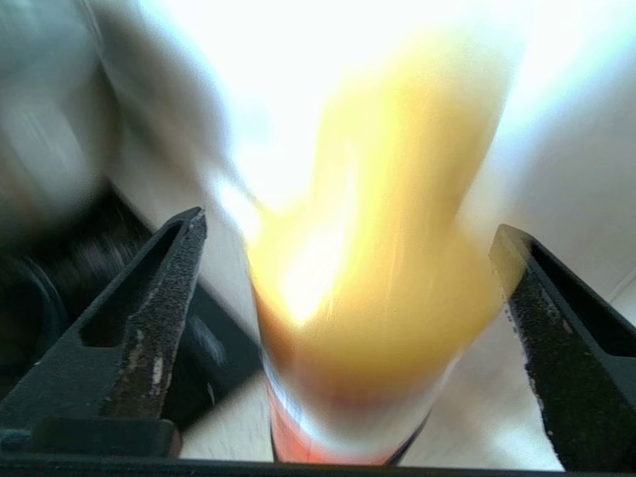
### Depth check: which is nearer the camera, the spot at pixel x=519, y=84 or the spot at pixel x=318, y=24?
The spot at pixel x=519, y=84, I think.

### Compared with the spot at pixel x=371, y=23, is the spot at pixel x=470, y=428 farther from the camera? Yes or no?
yes

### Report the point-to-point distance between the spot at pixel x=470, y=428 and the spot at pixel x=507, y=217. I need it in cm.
About 11.0 centimeters apart.

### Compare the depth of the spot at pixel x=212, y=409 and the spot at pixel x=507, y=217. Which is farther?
The farther one is the spot at pixel x=212, y=409.

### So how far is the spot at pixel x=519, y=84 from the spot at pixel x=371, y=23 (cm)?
The distance is about 5.9 centimeters.

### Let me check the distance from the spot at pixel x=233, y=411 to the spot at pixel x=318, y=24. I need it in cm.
Approximately 18.3 centimeters.

